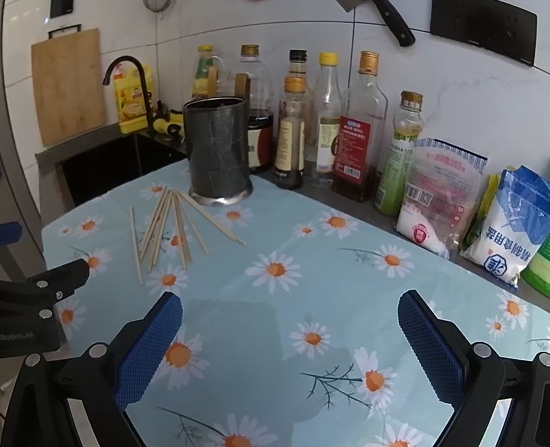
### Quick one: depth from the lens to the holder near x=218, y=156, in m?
About 0.400 m

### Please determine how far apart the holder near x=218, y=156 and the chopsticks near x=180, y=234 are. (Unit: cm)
About 13.2 cm

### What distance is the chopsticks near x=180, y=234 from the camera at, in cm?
About 37.9 cm

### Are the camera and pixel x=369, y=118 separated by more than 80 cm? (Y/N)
N

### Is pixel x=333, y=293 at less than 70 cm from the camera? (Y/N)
Y

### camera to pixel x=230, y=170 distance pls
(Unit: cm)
About 42.3 cm

